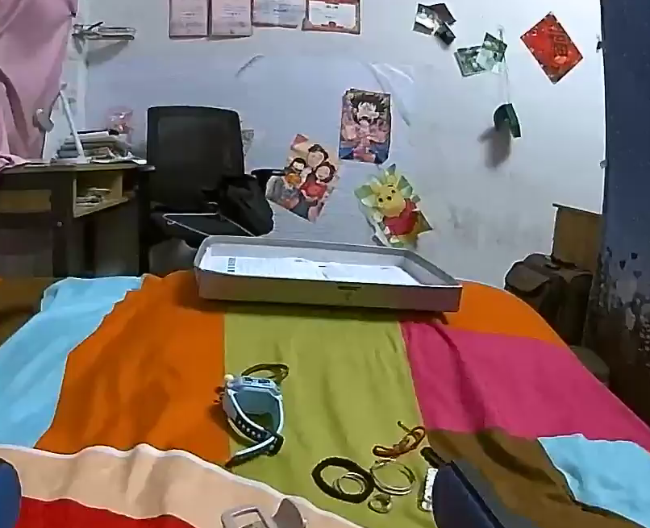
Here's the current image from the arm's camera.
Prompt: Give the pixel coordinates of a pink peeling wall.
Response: Not visible

Prompt: Which is further off, point (197, 18) or point (108, 439)?
Response: Point (197, 18)

